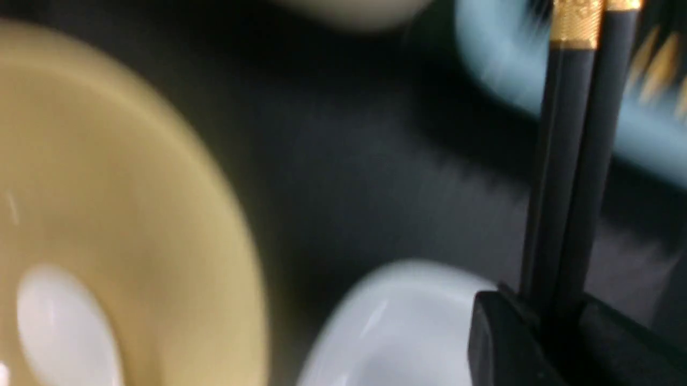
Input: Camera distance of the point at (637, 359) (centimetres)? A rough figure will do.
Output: Roughly 9 centimetres from the viewpoint.
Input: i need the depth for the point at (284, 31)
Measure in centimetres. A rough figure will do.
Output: Close to 26 centimetres.
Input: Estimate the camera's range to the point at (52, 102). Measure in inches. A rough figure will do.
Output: Depth: 8 inches.
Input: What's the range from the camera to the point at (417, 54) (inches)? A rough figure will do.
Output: Around 10 inches.
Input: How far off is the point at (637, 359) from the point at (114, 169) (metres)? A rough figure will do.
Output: Close to 0.22 metres.
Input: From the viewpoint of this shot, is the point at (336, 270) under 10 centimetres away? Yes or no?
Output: No
